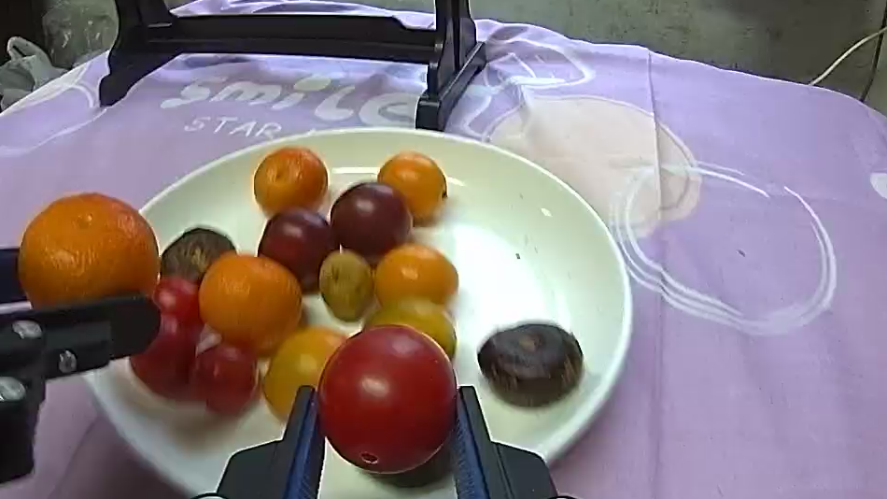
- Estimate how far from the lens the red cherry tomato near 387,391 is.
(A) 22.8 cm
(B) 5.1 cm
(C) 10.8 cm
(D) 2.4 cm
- C
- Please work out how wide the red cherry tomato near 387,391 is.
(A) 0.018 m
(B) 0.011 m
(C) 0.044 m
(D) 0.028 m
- D
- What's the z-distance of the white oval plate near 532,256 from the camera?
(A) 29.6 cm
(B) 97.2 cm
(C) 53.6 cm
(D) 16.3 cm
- A
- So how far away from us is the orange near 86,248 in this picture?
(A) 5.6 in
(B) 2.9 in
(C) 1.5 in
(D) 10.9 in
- A
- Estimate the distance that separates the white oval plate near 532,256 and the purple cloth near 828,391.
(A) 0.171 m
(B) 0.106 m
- A
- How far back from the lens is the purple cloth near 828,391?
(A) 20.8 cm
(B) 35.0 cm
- A
